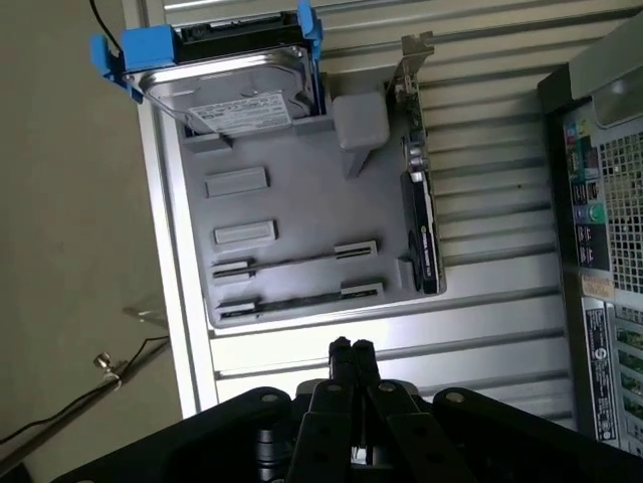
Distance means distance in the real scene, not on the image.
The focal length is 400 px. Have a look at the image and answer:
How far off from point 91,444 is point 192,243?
131.8 cm

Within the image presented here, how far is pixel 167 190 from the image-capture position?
36.8 cm

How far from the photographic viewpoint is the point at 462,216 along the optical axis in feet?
1.17

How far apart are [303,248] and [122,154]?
3.681 ft

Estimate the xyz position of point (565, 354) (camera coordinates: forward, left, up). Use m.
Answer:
(0.358, -0.223, -0.099)

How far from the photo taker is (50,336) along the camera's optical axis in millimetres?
1276

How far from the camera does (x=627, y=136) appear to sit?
0.881 feet

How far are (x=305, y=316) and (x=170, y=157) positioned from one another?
192 mm

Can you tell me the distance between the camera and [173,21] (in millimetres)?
362

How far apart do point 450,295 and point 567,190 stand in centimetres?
13.4

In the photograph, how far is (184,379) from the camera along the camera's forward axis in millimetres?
368

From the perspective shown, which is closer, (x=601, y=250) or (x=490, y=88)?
(x=601, y=250)

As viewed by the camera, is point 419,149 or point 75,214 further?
point 75,214

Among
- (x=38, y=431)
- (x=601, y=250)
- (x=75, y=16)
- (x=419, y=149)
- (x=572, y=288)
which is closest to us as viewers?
(x=419, y=149)

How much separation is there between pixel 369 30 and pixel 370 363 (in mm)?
321

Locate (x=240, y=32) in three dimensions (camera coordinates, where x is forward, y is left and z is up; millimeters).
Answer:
(203, 41, 110)

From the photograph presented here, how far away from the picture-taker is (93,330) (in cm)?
126.5

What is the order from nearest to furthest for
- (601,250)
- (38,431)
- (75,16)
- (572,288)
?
1. (601,250)
2. (572,288)
3. (38,431)
4. (75,16)

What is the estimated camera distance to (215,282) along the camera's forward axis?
34.6cm

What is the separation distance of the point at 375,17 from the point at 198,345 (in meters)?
0.34

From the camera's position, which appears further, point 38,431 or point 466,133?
point 38,431

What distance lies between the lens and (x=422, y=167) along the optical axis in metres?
0.28

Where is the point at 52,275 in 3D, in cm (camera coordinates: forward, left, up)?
(126.9, 86.9, -9.4)
